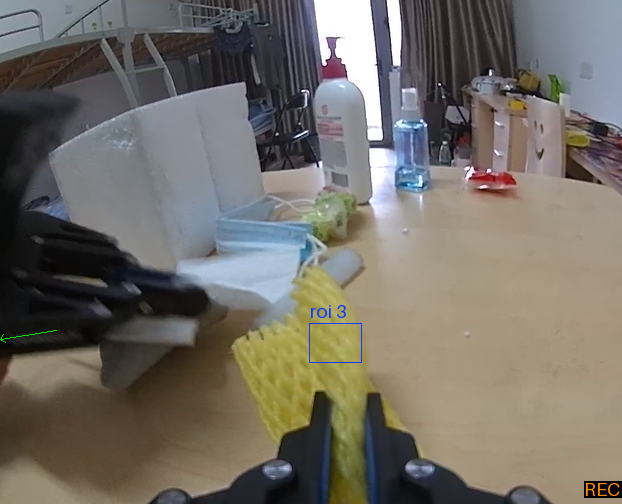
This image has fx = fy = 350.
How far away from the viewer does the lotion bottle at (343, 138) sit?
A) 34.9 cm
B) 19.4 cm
A

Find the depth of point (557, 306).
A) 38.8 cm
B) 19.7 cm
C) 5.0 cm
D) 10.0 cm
B

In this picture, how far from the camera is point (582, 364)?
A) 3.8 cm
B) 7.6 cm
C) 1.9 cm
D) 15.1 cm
D

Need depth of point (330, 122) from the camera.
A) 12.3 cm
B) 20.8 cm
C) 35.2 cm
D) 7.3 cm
C

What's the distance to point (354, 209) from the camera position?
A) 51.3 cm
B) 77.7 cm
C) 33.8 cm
C

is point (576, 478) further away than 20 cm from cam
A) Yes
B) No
B

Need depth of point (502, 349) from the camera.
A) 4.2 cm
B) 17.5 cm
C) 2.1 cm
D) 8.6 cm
B

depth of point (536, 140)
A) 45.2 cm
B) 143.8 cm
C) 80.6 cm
C

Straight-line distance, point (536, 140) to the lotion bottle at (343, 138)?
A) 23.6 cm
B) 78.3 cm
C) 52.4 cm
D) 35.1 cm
B

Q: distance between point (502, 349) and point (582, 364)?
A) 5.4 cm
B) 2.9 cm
A

